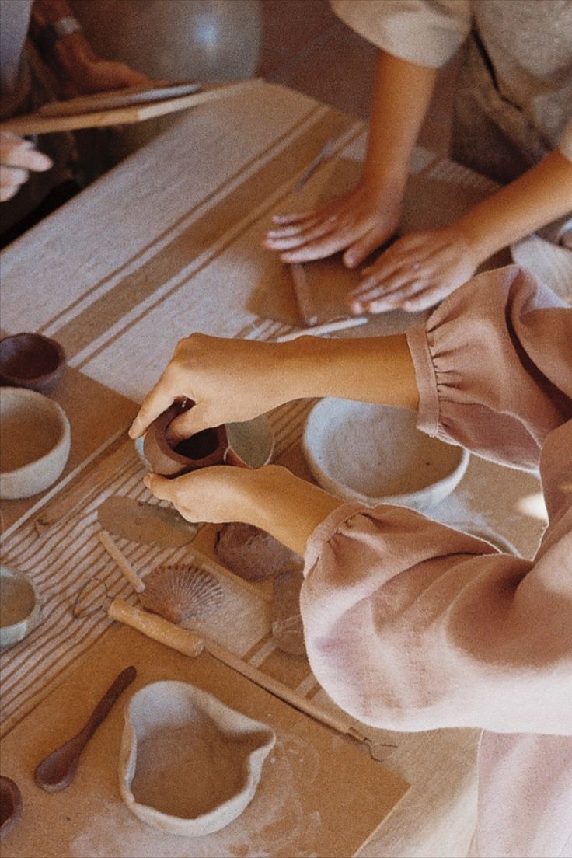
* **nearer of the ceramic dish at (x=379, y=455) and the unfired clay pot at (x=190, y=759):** the unfired clay pot
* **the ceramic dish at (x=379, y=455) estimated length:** 0.14 meters
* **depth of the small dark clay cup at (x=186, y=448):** 1.24 meters
